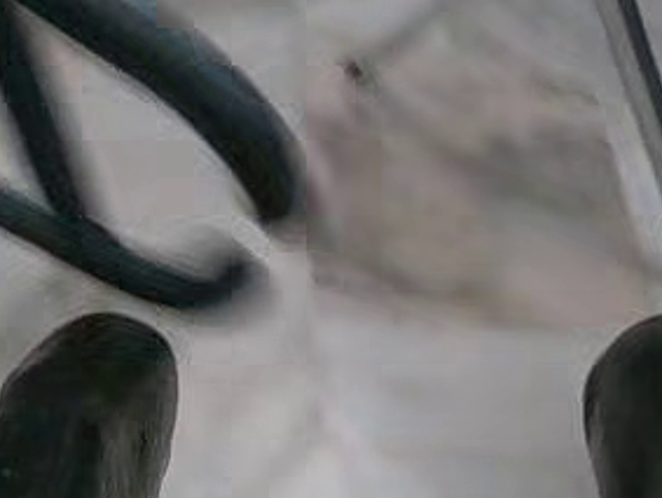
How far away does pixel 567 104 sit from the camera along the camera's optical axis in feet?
3.199

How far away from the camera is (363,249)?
2.917 ft

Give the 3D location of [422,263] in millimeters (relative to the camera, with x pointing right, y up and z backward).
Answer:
(86, -15, -879)

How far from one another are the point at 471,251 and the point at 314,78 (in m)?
0.263

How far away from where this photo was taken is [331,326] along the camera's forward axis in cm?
84.8

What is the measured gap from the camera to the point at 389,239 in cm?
89.5

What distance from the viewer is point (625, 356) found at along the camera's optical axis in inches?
3.96

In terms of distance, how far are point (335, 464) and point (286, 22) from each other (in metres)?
0.509

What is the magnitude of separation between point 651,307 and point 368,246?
10.30 inches

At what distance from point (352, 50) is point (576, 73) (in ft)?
0.772

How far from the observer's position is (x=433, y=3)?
3.473ft

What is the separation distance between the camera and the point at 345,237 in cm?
89.8

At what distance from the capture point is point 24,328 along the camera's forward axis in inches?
33.65

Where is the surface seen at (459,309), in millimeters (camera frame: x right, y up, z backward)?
(117, -57, -852)

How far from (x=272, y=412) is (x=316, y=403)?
0.039 meters

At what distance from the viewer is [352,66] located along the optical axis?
3.320ft

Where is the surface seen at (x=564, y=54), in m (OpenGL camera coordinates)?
(0.246, 0.201, -1.010)
